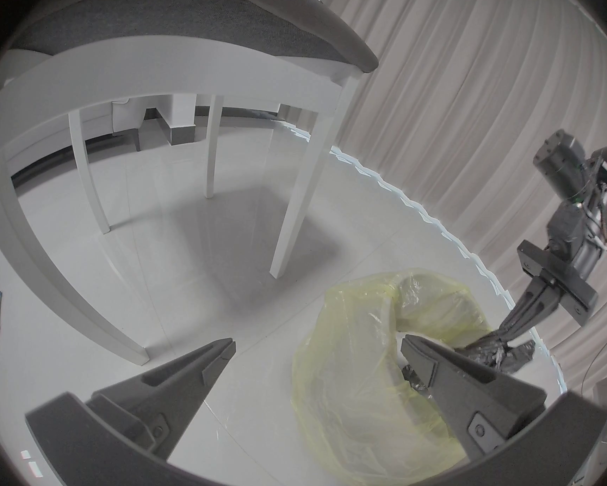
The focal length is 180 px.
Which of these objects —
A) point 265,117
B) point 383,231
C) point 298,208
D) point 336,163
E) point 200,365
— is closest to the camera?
point 200,365

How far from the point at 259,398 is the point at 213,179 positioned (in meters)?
0.59

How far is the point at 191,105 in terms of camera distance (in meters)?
0.71

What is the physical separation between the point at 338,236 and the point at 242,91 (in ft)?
1.82

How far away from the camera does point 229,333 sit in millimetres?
315

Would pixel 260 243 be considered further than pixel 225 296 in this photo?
Yes

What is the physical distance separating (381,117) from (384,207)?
2.594 ft

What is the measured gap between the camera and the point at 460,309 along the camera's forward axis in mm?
218

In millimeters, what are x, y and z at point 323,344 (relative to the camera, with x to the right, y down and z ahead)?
(20, 104, 172)

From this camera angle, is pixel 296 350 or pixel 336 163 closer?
pixel 296 350

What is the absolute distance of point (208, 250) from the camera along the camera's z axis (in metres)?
0.43

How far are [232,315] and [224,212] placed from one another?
1.081 ft

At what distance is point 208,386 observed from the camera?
0.07 meters

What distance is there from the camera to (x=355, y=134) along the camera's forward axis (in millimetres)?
1328

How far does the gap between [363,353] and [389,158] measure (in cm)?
145.0

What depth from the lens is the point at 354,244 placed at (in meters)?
0.63

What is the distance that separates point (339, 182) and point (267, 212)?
1.885ft

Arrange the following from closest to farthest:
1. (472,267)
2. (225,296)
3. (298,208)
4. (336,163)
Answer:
(298,208) < (225,296) < (472,267) < (336,163)

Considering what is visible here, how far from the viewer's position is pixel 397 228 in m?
0.85

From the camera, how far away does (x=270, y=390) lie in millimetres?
262

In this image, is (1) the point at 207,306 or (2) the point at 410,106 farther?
(2) the point at 410,106

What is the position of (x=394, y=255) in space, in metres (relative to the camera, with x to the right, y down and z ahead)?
(0.357, 0.048, 0.667)

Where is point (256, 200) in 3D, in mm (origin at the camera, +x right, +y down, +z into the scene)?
(-166, -152, 640)
